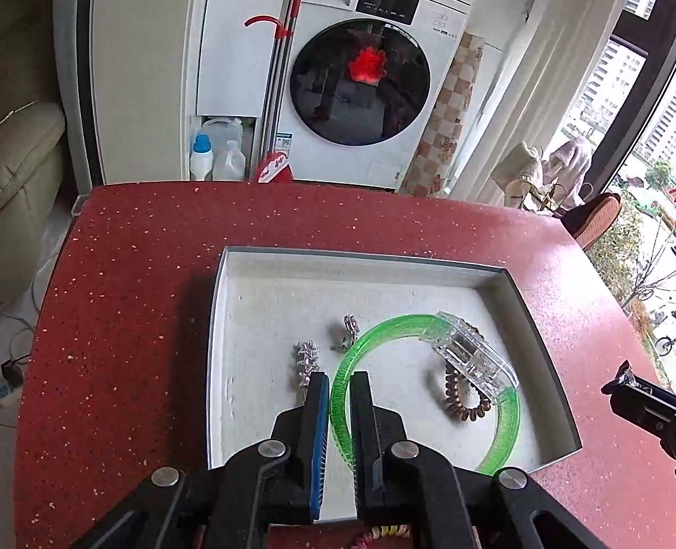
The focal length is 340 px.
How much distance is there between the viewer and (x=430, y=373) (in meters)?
0.27

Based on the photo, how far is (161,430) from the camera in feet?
0.65

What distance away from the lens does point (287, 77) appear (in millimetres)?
994

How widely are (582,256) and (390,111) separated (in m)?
0.91

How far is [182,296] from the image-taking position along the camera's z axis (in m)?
0.28

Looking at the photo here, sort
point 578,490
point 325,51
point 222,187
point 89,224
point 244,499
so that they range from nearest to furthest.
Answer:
point 244,499, point 578,490, point 89,224, point 222,187, point 325,51

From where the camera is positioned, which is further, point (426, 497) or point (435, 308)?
point (435, 308)

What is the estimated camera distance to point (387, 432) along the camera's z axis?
0.09 m

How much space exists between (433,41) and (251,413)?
1.24 meters

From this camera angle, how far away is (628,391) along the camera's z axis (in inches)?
5.39

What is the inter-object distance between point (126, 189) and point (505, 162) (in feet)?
3.34

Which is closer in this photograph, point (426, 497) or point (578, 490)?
point (426, 497)

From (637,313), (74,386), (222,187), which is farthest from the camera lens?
(637,313)

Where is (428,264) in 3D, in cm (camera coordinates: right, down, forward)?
(8.7, -1.0, 32.5)

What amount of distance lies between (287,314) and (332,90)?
102.4 centimetres

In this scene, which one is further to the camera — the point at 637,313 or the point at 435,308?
the point at 637,313

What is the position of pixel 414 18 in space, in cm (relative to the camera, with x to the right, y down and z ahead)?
(24.6, -85.0, 89.0)

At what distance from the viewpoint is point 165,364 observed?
232 millimetres

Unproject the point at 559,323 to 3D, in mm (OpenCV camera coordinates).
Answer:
(279, 57, 366)

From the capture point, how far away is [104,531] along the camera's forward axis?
42 mm

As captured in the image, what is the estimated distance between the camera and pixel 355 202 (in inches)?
16.66

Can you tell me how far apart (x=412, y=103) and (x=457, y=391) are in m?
1.17

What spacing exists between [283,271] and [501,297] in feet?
0.76
